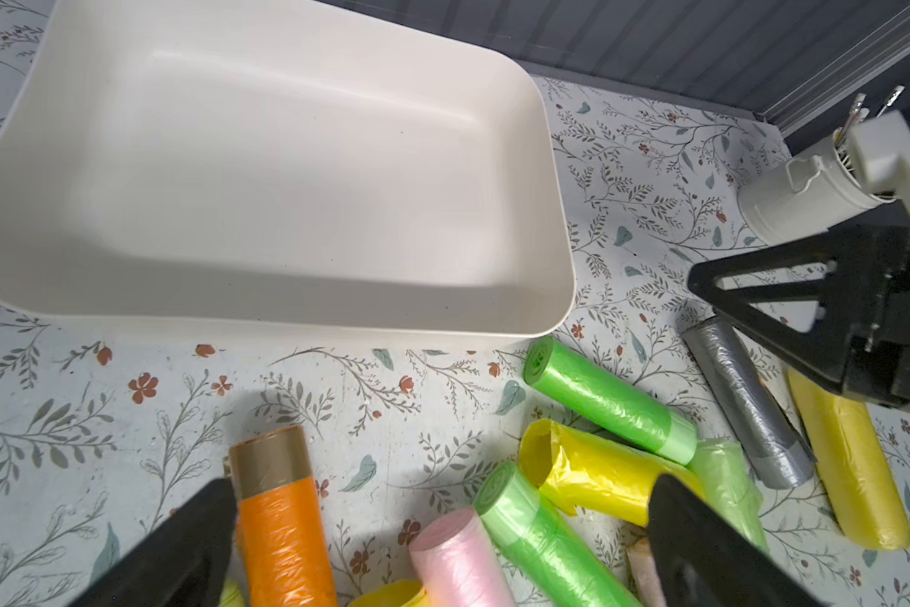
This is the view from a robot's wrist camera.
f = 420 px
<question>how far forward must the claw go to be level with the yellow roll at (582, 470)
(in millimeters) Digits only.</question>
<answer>135</answer>
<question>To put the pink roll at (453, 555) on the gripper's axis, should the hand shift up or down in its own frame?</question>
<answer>down</answer>
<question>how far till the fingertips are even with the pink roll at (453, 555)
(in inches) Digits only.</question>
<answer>3.3</answer>
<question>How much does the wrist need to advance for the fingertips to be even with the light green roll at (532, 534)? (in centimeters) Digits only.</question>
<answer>10.5</answer>
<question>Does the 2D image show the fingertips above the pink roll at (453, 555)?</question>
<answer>Yes.</answer>
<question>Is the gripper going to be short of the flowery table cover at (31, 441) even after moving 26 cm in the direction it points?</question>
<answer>No.</answer>
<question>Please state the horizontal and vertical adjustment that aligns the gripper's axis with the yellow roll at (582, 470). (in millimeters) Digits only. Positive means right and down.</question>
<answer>(100, 164)</answer>
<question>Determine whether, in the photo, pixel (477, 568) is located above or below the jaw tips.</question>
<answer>Below.</answer>
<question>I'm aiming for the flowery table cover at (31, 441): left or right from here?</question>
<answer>left</answer>
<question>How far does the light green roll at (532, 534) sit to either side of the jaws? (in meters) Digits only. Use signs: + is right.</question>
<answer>0.061</answer>
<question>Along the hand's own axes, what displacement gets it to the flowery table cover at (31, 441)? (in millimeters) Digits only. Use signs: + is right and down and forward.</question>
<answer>(-234, 106, 108)</answer>
